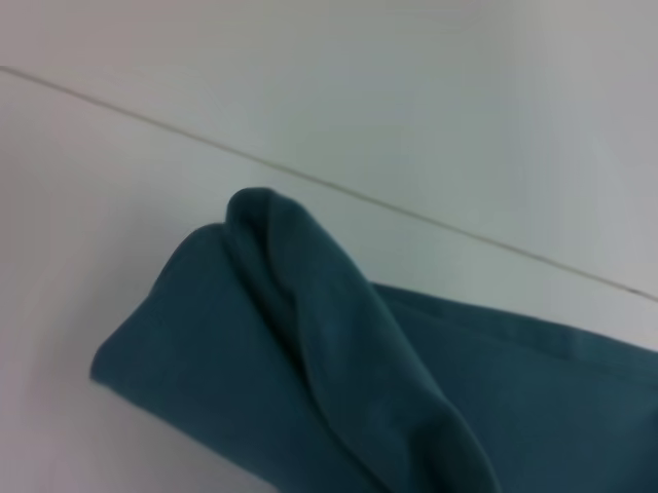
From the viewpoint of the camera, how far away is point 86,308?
269 mm

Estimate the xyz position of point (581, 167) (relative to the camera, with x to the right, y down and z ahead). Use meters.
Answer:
(0.226, -0.072, 0.552)

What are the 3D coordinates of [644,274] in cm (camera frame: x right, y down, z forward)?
(26.8, 2.0, 52.6)

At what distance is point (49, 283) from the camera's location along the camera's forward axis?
0.27m

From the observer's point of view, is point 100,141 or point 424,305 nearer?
point 100,141

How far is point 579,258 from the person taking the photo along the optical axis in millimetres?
487

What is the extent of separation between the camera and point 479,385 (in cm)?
37.3

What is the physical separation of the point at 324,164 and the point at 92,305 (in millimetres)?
170

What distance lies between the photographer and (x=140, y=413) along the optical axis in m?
0.26

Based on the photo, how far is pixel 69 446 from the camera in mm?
242

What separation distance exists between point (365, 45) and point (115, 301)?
0.930 ft

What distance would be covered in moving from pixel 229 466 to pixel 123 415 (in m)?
0.05

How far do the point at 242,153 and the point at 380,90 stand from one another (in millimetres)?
142

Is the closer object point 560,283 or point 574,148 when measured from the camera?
point 560,283

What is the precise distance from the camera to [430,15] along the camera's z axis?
0.53 metres

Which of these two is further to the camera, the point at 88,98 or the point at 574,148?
the point at 574,148

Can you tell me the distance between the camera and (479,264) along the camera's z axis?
420mm
